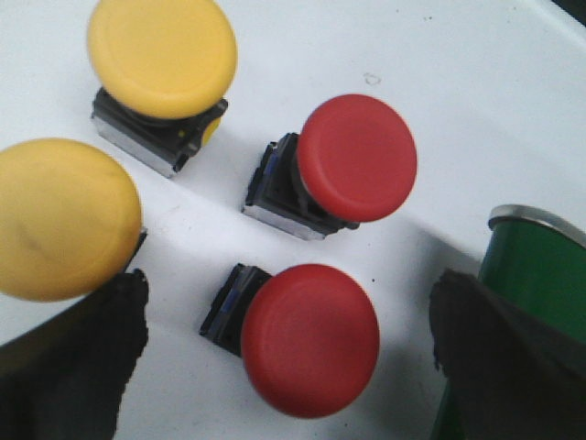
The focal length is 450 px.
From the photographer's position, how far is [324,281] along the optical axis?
4.75 inches

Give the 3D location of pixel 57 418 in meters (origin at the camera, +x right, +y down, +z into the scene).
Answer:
(-0.038, 0.035, 0.072)

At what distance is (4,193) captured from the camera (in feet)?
0.331

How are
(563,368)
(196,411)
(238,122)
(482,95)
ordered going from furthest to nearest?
(482,95), (238,122), (196,411), (563,368)

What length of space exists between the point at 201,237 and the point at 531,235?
0.124 m

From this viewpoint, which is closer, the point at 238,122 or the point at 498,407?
the point at 498,407

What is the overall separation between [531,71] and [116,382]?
268 millimetres

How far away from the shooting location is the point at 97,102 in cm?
14.9

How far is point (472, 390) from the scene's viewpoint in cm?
9.2

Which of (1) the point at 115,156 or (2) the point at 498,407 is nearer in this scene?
(2) the point at 498,407

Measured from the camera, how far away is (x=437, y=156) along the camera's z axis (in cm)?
23.2

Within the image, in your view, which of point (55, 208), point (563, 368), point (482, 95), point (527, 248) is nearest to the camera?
point (563, 368)

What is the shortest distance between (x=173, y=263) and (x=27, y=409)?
117 millimetres

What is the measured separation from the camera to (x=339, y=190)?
12.8cm

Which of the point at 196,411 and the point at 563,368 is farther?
the point at 196,411

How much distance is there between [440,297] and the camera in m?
0.109

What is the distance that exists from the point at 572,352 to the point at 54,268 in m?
0.104

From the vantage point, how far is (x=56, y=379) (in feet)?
0.236

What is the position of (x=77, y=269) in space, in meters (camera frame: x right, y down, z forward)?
(-0.049, 0.016, 0.103)

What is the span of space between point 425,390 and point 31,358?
182 mm

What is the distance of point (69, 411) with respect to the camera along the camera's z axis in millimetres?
76

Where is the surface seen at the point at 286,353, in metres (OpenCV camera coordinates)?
(-0.002, 0.039, 0.114)

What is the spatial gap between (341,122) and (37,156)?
0.260 ft
